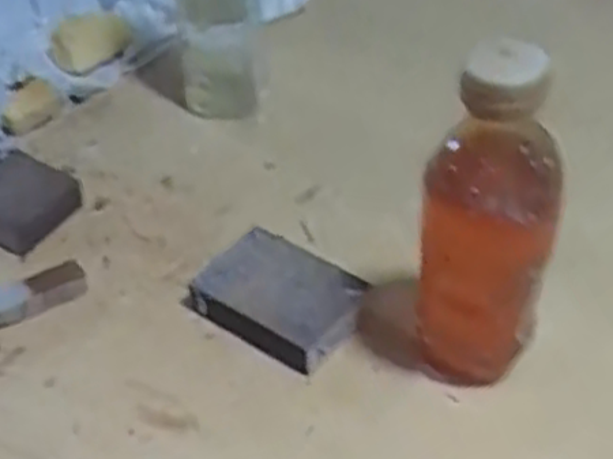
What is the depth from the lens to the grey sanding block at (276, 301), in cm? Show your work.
Edge pixels: (211, 260), (350, 336)
Real span across the view ≈ 10.3 cm
Span in the image = √((350 − 211)² + (336 − 260)²) = 158 px
Focal length ≈ 900 px
Distance = focal length × real span / span in the image = 900 × 10.3 / 158 = 58.7 cm
